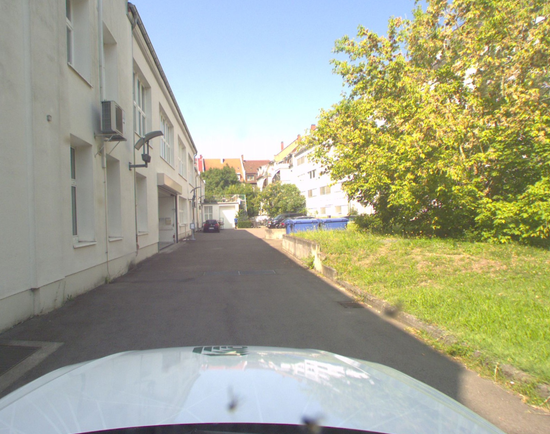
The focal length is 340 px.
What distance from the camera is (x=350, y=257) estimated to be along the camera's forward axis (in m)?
9.24

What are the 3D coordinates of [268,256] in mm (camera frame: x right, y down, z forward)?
(-355, 1524, 13310)

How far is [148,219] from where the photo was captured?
1344 centimetres

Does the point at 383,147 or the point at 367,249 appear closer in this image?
the point at 367,249

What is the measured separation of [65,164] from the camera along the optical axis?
5.98 m

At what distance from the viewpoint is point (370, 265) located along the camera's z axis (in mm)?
8647

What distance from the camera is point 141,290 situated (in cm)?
700

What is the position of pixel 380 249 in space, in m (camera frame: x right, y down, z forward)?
(2.67, 0.85, 9.40)

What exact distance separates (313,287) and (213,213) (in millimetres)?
44460

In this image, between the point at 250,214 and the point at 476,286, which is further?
the point at 250,214

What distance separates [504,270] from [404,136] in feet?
13.7

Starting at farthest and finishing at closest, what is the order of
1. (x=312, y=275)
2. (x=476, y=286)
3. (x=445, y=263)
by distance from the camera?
(x=312, y=275) > (x=445, y=263) > (x=476, y=286)

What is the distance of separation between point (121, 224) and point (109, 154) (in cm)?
211

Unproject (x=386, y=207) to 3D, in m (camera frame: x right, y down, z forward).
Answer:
(3.52, -0.31, 11.81)

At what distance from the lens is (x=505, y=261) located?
7666 millimetres

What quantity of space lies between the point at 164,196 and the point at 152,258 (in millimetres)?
9055

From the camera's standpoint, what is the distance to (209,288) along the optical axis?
7447 mm

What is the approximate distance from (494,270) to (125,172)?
944 centimetres

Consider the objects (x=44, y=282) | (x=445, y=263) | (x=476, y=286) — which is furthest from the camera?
(x=445, y=263)

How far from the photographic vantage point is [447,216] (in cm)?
1020

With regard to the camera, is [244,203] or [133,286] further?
[244,203]

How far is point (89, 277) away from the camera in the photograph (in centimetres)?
693

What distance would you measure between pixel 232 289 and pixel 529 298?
16.2ft
